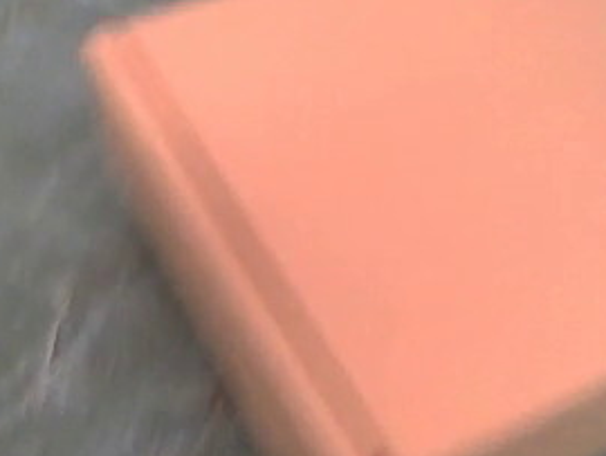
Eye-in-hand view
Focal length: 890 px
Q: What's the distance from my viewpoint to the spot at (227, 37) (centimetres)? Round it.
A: 16
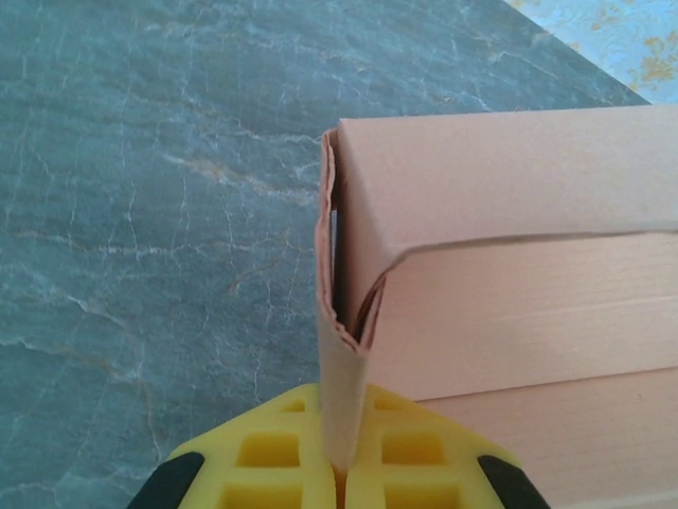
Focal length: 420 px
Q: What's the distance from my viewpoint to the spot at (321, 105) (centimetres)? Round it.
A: 25
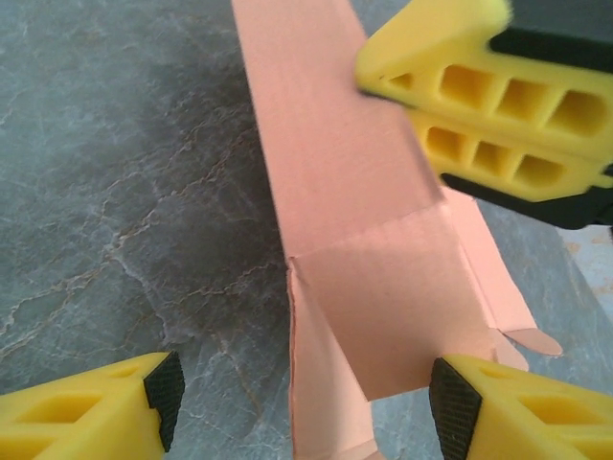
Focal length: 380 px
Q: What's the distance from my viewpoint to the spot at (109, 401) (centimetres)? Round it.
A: 7
